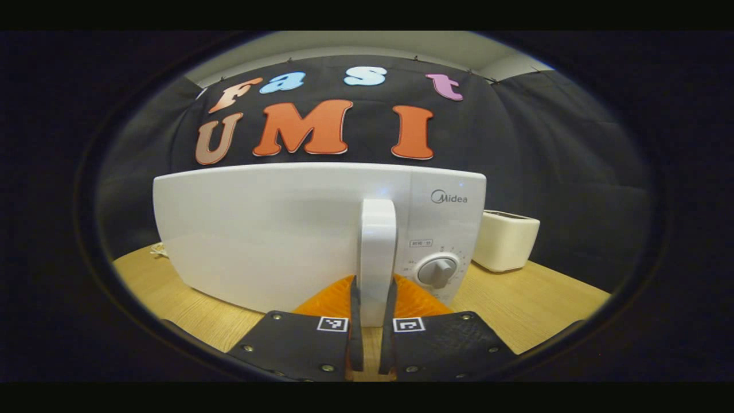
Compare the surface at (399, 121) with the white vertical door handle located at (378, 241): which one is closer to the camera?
the white vertical door handle located at (378, 241)
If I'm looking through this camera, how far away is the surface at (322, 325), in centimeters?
7.3cm
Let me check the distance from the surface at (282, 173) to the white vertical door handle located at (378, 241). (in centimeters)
9.1cm
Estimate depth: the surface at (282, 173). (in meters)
0.126m
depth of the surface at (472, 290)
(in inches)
9.5in
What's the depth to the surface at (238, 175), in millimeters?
124mm
